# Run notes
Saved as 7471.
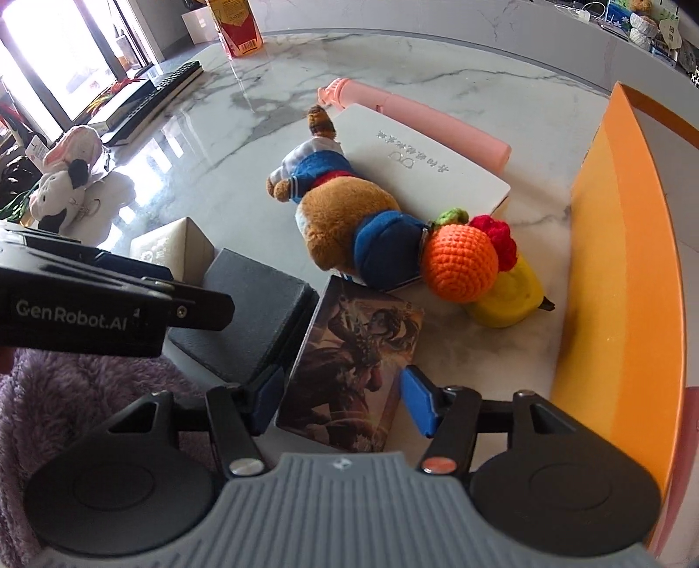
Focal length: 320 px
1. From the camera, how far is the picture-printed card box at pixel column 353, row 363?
It's roughly 5.5 inches from the lens.
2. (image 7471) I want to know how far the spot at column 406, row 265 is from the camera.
I'd say 6.8 inches.
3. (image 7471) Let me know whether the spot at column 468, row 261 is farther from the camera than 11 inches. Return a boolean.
false
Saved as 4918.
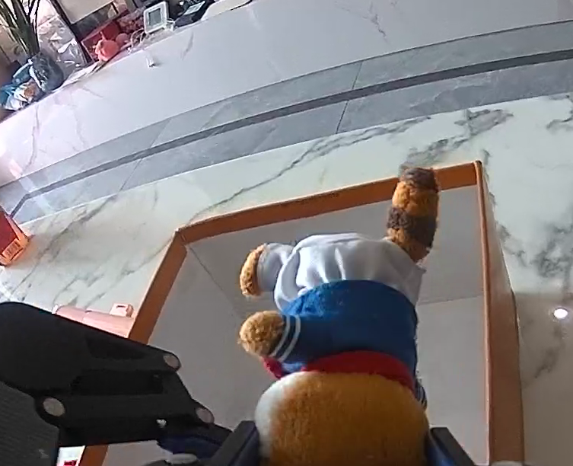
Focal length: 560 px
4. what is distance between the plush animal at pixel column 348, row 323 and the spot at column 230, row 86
approx 75.6 inches
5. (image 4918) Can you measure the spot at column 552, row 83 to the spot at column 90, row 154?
71.5 inches or so.
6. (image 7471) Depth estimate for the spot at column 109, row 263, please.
The spot at column 109, row 263 sits about 5.3 inches away.
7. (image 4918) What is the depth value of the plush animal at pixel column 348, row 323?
The plush animal at pixel column 348, row 323 sits about 5.3 inches away.
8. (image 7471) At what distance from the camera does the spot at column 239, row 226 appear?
The camera is 10.0 inches from the spot at column 239, row 226.
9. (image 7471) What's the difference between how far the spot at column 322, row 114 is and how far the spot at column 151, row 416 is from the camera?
The spot at column 322, row 114 is 5.5 inches farther back.
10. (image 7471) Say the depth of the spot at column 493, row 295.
Depth: 6.8 inches.
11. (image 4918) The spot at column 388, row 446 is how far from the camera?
4.3 inches from the camera.
